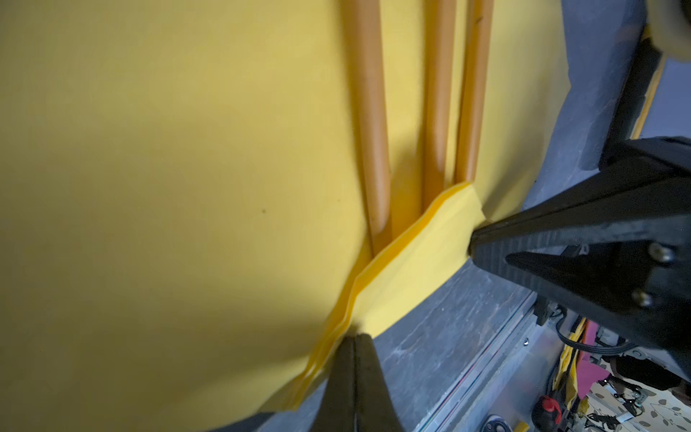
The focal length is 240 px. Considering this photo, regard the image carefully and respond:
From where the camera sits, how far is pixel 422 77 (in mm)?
77

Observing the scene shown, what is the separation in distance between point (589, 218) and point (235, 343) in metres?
0.135

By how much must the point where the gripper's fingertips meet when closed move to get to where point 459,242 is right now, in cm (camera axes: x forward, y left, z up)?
(2.1, -5.2, 3.8)

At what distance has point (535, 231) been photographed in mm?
108

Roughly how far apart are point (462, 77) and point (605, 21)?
0.160 m

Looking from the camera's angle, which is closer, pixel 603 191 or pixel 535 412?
pixel 603 191

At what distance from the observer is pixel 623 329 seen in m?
0.103

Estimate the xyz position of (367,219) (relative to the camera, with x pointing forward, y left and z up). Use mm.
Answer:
(82, -6, -2)

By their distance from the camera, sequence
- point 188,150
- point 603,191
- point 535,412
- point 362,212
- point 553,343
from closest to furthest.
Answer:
point 188,150, point 362,212, point 603,191, point 553,343, point 535,412

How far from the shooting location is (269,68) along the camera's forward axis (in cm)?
5.2

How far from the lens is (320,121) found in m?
0.062

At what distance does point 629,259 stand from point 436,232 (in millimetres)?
85

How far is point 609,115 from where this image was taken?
0.229m

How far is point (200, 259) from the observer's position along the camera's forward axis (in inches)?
2.20

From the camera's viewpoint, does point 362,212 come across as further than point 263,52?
Yes

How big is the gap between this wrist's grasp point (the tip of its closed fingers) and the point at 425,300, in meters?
0.051

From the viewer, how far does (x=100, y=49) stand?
3.9 cm

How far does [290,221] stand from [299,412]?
74 millimetres

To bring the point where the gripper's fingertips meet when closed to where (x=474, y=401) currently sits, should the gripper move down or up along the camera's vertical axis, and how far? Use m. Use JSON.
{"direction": "down", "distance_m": 0.116}

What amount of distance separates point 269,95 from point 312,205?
0.090ft

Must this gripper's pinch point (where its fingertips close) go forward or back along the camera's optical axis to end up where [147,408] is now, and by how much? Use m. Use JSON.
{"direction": "back", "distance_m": 0.036}

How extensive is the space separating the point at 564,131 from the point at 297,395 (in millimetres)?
221

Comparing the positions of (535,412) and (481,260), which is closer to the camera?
(481,260)

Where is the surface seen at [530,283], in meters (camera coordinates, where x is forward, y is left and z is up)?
(0.118, -0.088, -0.032)

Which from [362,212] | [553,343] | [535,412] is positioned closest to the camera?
[362,212]

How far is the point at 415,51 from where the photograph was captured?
0.073m

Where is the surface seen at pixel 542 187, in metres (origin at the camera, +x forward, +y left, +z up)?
(0.178, -0.140, 0.017)
